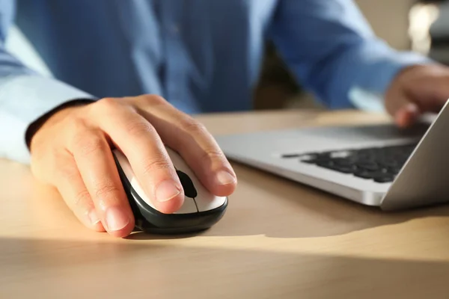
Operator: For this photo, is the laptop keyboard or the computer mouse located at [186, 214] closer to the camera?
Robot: the computer mouse
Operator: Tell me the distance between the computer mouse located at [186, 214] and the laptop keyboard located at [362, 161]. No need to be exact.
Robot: around 0.19 m
